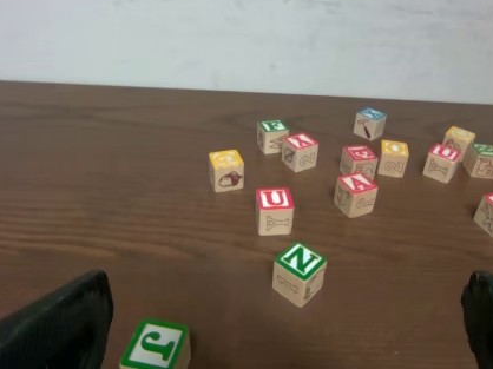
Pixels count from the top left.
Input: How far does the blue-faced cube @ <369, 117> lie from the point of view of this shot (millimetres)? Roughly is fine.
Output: ~498 mm
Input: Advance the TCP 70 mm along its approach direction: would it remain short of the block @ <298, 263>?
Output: Yes
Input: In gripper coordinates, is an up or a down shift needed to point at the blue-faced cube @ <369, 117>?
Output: Down
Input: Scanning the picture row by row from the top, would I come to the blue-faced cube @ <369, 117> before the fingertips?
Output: Yes
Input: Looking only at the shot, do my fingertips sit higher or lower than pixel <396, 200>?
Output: Lower
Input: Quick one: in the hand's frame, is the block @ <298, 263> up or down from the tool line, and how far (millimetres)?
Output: 120 mm down
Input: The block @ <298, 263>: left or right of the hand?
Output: Right
